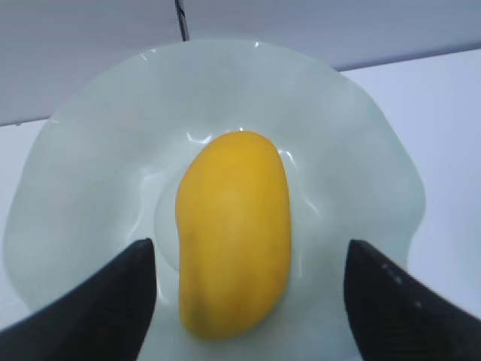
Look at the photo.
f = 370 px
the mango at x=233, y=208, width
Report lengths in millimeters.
61 mm
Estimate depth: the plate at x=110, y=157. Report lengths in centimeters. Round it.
23 cm
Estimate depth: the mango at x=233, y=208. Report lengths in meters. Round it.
0.19 m
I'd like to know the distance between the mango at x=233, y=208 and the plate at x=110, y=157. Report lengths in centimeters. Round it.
9 cm
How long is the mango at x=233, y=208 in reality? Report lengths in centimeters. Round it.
11 cm
